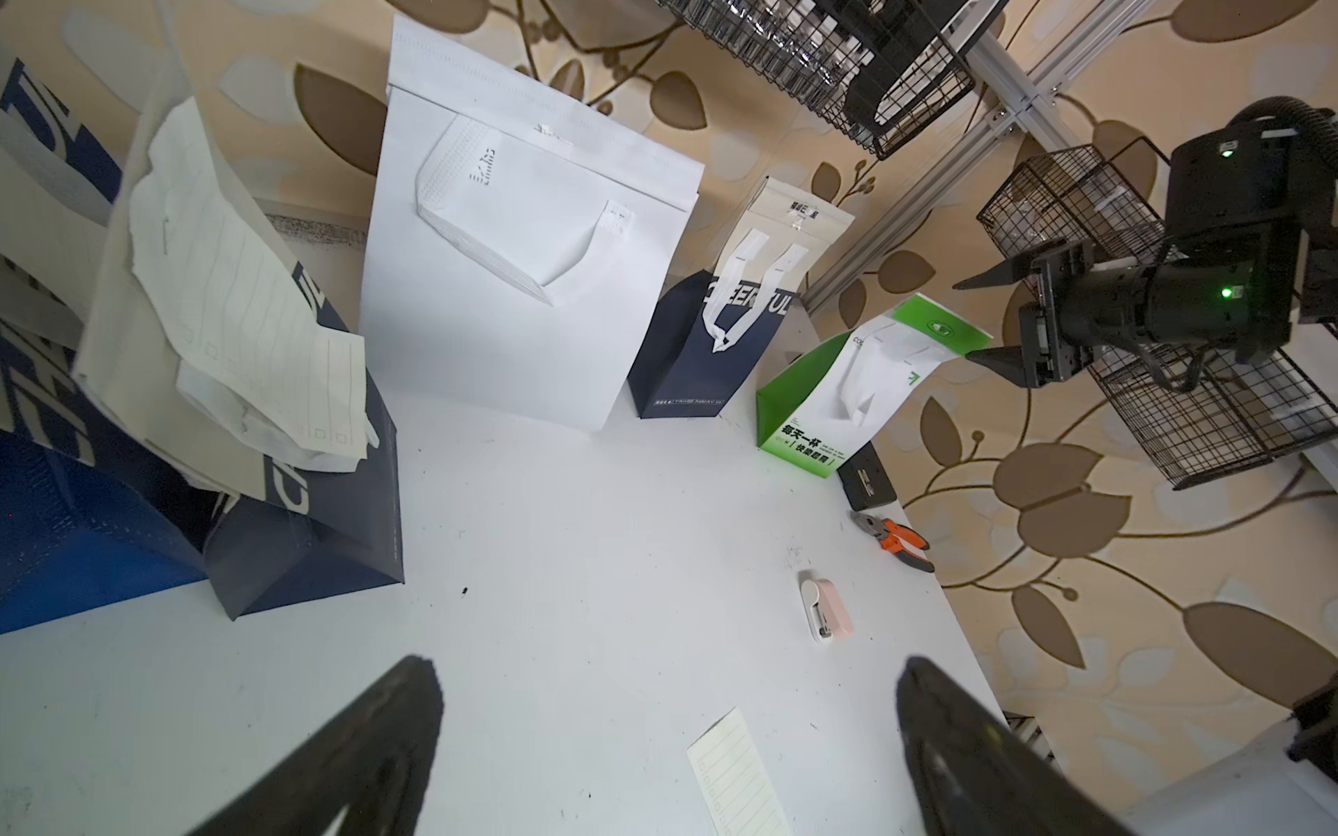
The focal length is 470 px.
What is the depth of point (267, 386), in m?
0.19
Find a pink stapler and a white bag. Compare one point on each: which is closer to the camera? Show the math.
Pink stapler: at (829, 622), depth ≈ 52.0 cm
White bag: at (532, 207), depth ≈ 36.2 cm
Compare the depths: 36.2 < 52.0
Closer to the camera: white bag
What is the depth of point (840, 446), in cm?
62.2
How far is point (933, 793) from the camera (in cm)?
8.2
